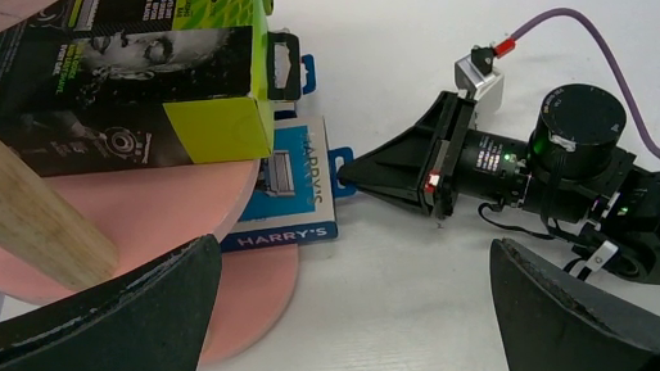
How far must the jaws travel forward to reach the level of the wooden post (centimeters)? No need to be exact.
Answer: 3 cm
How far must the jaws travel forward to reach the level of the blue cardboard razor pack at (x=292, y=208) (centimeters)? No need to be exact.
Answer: 17 cm
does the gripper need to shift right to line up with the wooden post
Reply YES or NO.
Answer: NO
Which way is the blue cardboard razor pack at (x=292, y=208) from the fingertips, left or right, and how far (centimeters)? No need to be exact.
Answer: left by 7 cm
